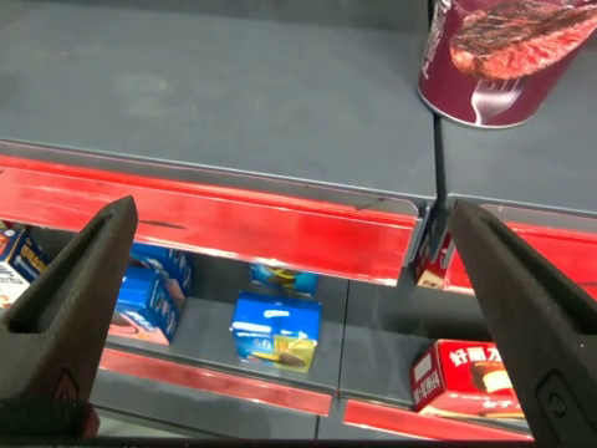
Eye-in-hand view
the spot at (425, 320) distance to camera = 0.600 m.
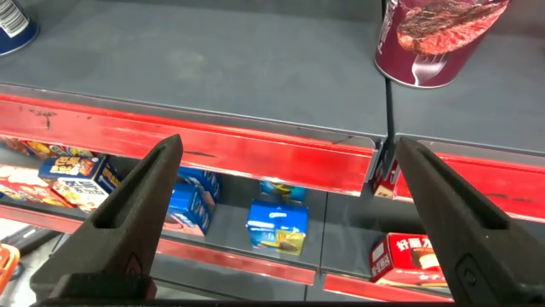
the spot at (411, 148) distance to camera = 0.110 m.
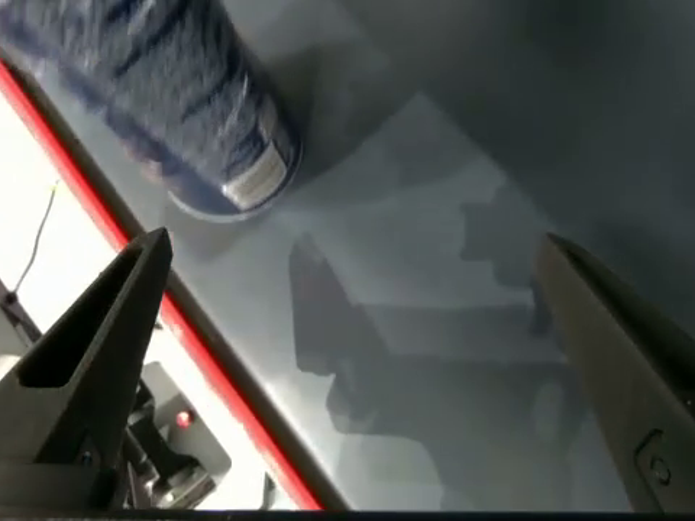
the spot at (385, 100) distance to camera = 0.226 m.
